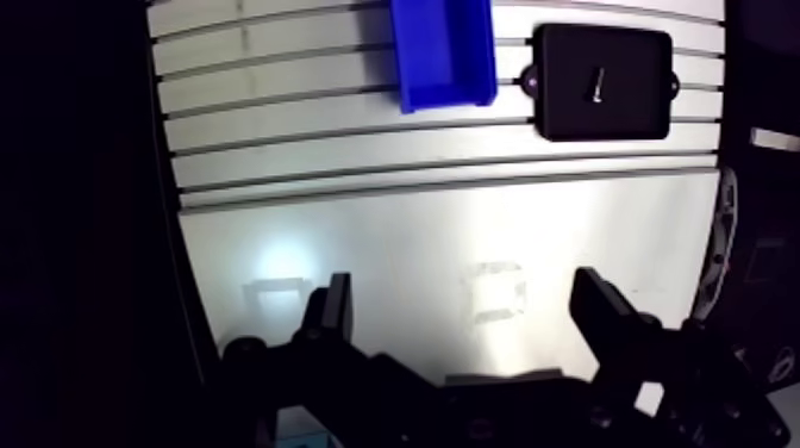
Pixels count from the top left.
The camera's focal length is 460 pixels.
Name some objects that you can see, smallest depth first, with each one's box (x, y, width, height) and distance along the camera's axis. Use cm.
- blue plastic bin: [392, 0, 106, 113]; 50.5 cm
- black plastic tray: [533, 24, 146, 117]; 51.8 cm

